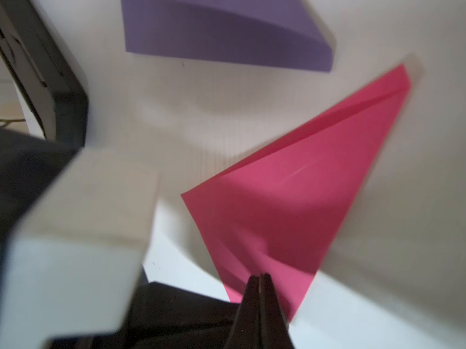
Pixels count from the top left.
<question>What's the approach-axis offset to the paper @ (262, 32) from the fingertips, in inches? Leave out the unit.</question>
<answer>1.4</answer>
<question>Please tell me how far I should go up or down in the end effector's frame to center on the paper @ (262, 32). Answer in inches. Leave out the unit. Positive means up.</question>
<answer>3.9</answer>
